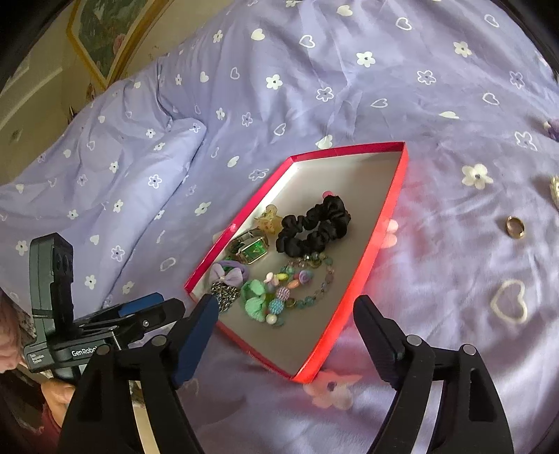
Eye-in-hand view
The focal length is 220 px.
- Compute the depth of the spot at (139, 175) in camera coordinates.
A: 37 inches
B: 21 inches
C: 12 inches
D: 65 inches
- B
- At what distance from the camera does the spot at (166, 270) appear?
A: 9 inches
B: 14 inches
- B
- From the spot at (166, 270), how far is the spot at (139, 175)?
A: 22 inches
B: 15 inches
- B
